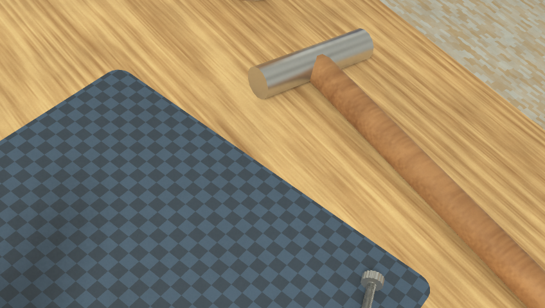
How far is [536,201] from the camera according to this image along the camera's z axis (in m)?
0.521

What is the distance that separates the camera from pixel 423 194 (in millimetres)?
490

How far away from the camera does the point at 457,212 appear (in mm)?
473

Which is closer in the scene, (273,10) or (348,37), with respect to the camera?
(348,37)

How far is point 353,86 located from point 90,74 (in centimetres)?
20.3

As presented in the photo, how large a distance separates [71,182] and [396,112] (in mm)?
260

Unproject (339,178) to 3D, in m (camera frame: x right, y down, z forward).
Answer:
(0.049, 0.018, 0.504)

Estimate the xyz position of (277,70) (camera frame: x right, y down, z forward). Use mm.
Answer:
(4, -64, 532)

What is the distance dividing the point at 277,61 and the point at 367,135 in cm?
9.1

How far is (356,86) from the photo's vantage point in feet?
1.759

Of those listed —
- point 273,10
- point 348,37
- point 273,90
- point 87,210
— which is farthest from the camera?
point 273,10

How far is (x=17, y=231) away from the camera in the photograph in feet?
1.419

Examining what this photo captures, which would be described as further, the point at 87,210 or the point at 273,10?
the point at 273,10

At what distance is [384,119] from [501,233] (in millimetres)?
118

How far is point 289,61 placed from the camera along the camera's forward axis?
540 millimetres

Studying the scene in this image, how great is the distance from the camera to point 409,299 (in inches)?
17.58

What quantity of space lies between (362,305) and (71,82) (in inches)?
10.72

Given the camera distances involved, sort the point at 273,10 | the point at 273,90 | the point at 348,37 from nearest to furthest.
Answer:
the point at 273,90 → the point at 348,37 → the point at 273,10

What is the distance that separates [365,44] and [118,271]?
0.280m

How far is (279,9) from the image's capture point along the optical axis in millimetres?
624

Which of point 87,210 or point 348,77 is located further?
point 348,77

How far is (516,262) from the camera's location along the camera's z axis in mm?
450

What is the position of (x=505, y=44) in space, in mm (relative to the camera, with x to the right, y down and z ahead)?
(571, -268, 1698)
